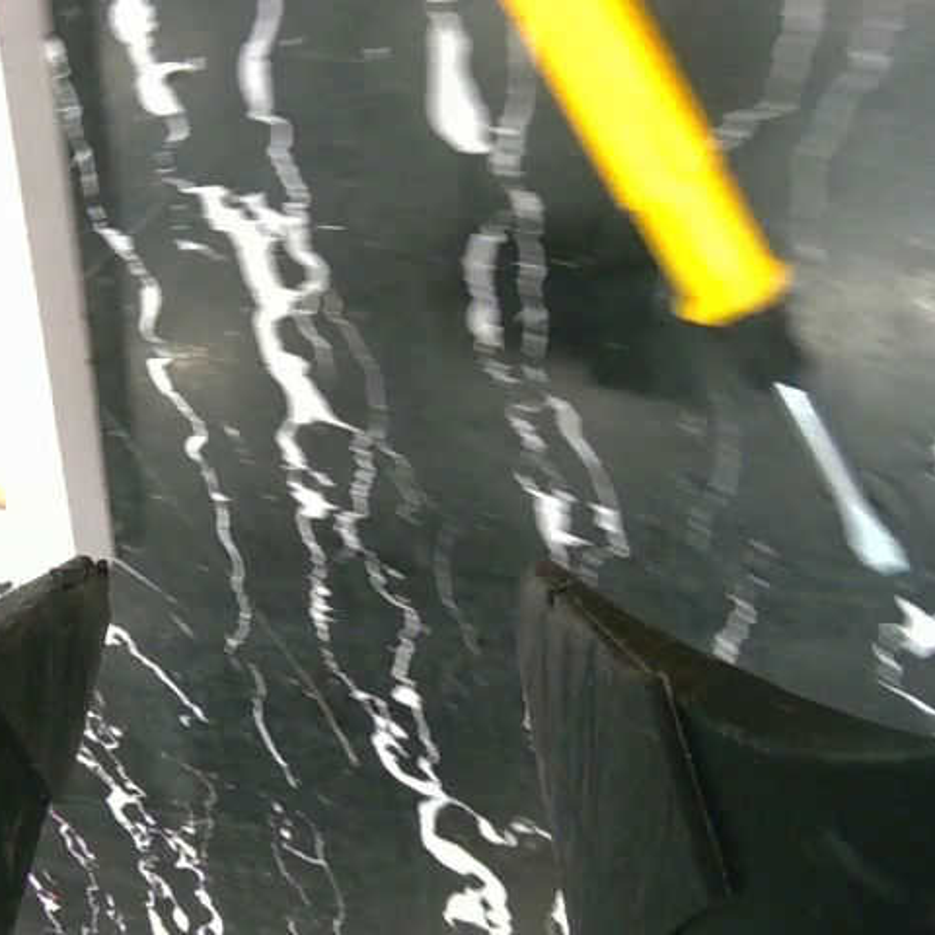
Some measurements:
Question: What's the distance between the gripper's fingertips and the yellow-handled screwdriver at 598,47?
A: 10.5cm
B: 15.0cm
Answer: A

